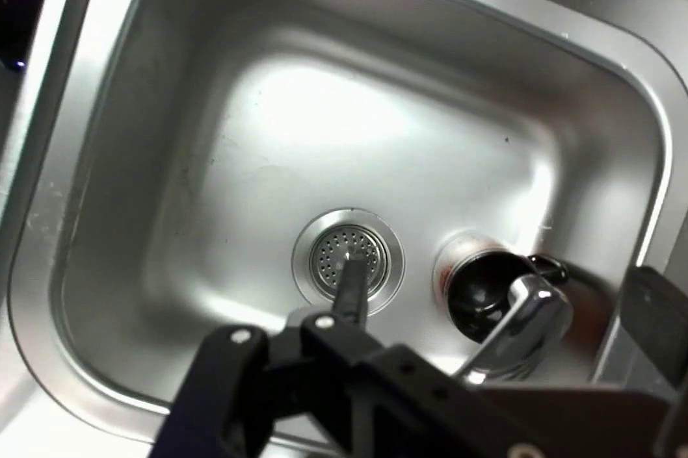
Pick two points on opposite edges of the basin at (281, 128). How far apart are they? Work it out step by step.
True size ≈ 49.7 cm
Edge pixels: (26, 220), (681, 220)
Size in the image = 681 - 26 = 655 px
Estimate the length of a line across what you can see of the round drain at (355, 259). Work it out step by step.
True size ≈ 12.2 cm
Edge pixels: (294, 249), (404, 268)
Size in the image = √((404 - 294)² + (268 - 249)²) = 112 px
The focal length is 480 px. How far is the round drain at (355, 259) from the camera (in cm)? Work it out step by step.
Distance from the camera = focal length × true size / size in the image = 480 × 12.2 / 112 = 52.3 cm
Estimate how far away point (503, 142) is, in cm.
52.7
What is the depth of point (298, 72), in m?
0.49
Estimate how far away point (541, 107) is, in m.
0.50
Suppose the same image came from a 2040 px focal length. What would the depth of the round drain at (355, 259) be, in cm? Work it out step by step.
Distance from the camera = focal length × true size / size in the image = 2040 × 12.2 / 112 = 222.2 cm
